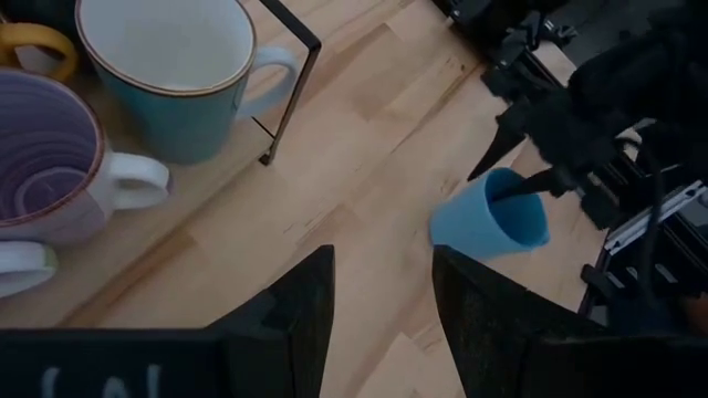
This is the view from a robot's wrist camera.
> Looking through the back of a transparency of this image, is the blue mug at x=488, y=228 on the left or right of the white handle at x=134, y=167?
left
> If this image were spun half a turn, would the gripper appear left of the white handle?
yes
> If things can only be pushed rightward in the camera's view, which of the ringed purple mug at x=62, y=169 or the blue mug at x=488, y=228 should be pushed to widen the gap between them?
the blue mug
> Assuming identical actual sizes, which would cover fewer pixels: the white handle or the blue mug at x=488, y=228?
the blue mug
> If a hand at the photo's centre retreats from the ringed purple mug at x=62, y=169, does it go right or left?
right
